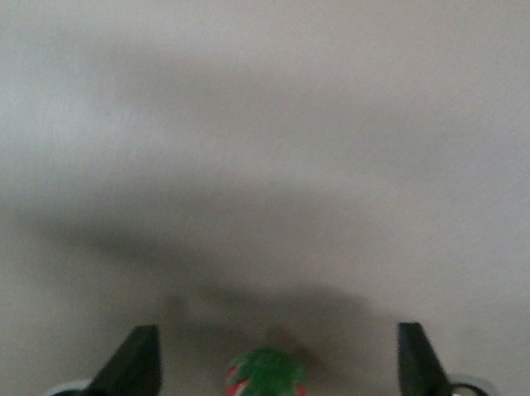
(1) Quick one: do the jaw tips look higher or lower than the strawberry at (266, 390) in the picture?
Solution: higher
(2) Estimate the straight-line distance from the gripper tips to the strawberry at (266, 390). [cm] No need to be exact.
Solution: 3
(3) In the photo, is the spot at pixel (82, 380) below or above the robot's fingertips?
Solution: below
